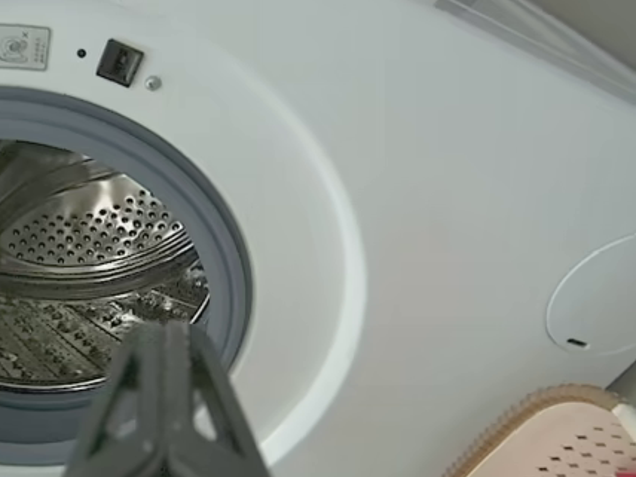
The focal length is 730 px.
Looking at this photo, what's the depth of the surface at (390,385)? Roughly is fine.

I'd say 59 cm.

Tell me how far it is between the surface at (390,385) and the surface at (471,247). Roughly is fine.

They're about 13 cm apart.

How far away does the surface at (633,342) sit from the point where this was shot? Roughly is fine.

I'd say 61 cm.

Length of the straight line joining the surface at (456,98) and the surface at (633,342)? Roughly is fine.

Around 27 cm, point to point.

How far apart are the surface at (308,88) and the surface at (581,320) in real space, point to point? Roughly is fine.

About 29 cm.

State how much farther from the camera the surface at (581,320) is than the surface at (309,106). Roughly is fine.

Roughly 15 cm.

